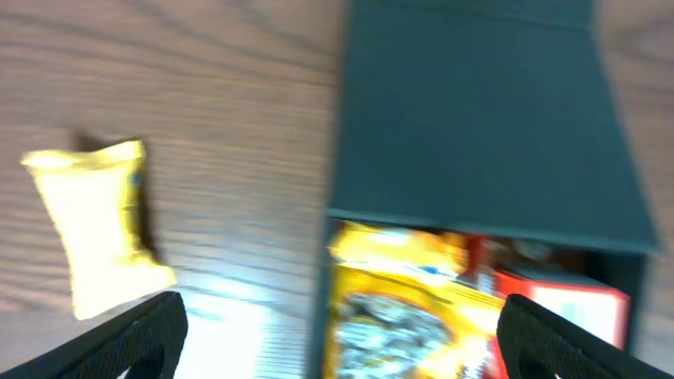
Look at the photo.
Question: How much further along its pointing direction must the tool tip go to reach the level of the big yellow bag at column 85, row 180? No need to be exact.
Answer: 0.14 metres.

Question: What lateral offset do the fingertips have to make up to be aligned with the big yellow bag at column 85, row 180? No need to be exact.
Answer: Left 0.17 metres.

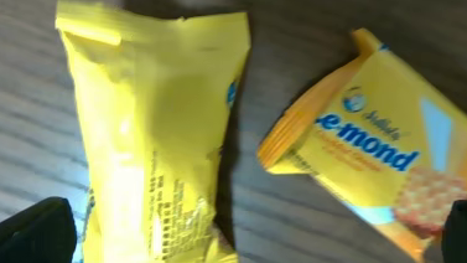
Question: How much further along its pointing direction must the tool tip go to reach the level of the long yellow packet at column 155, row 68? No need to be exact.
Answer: 0.05 metres.

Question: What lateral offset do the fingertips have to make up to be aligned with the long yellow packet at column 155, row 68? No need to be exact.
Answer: Left 0.03 metres.

